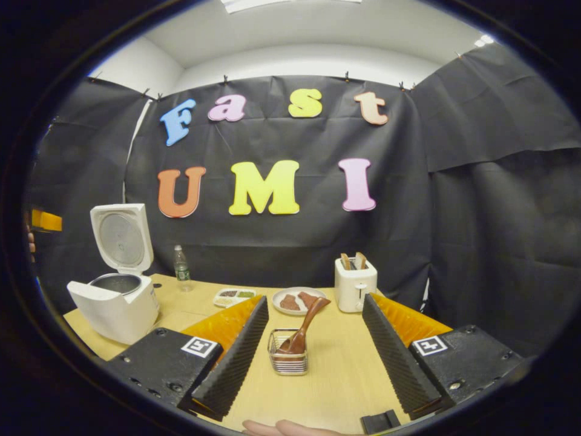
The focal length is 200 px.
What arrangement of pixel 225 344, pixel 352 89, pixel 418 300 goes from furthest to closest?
pixel 352 89 > pixel 418 300 > pixel 225 344

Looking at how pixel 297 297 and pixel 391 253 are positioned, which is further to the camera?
pixel 391 253

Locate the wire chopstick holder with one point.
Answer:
[288, 352]

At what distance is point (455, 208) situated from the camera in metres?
0.68

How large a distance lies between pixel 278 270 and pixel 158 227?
0.74 meters

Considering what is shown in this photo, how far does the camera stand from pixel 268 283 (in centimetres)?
92.8

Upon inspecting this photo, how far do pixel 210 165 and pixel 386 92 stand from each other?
1251mm

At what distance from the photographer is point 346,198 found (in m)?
0.92

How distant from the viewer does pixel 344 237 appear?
3.026 feet

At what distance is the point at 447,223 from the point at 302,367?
94.3 centimetres

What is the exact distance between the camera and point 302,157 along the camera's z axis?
0.97 meters

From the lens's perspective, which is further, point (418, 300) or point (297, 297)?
point (418, 300)

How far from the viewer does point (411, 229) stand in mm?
883

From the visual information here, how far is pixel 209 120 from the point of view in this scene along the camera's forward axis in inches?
38.89

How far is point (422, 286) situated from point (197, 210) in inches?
52.83

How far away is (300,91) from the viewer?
0.98 meters

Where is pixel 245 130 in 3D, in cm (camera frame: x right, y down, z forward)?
(-27.0, -56.2, 98.7)

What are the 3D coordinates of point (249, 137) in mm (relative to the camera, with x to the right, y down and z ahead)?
(-240, -511, 988)

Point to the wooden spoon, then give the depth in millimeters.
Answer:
(303,330), 341 millimeters
